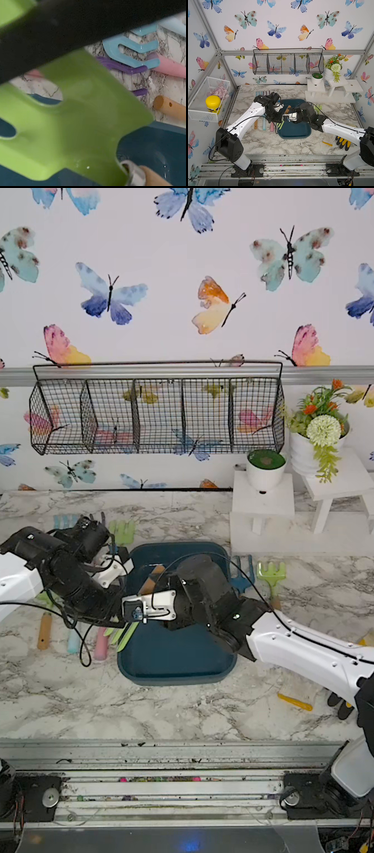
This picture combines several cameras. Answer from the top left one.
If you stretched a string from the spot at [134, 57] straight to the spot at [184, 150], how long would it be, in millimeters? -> 143 mm
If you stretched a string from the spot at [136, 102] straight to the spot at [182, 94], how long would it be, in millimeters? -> 356 mm
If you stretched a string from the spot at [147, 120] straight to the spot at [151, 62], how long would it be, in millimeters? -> 292 mm
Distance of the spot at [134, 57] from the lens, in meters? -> 0.356 m
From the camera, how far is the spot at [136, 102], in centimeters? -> 7.7 cm
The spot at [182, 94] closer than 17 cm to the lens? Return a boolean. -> false
